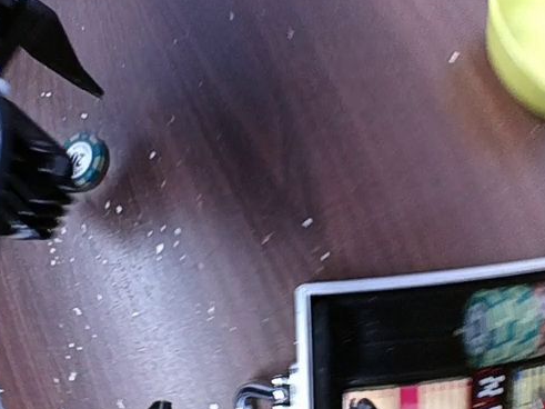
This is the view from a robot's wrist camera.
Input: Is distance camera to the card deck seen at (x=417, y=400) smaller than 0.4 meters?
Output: Yep.
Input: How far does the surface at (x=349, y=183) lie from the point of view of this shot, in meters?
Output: 0.216
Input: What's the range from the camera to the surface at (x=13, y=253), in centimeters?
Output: 23.9
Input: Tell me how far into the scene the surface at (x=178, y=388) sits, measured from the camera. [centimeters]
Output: 20.4
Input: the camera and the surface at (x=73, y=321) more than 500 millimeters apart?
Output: Nope.
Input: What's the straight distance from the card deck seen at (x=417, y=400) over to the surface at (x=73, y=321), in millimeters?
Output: 217
